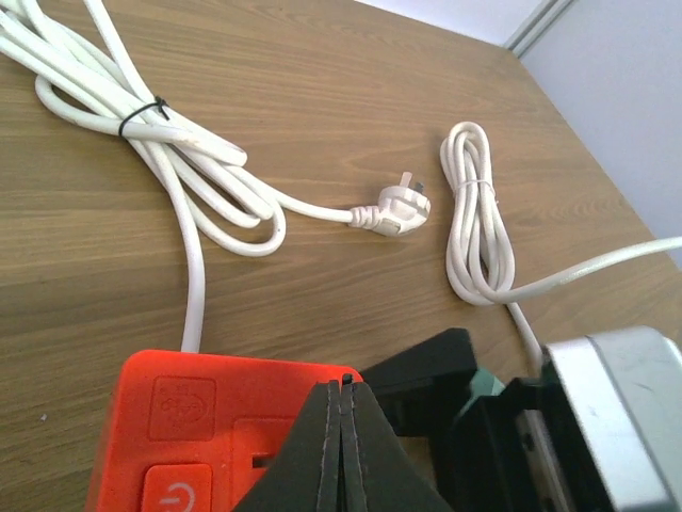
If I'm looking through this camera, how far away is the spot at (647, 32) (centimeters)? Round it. That's 56 cm.
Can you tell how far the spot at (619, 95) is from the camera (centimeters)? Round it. 59 cm or so.
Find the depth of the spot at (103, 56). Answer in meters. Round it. I'd say 0.22 m.
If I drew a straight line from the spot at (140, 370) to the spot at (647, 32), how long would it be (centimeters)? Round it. Around 73 cm.
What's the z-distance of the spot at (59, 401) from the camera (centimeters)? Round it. It's roughly 15 cm from the lens.
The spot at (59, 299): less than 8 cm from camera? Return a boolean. False
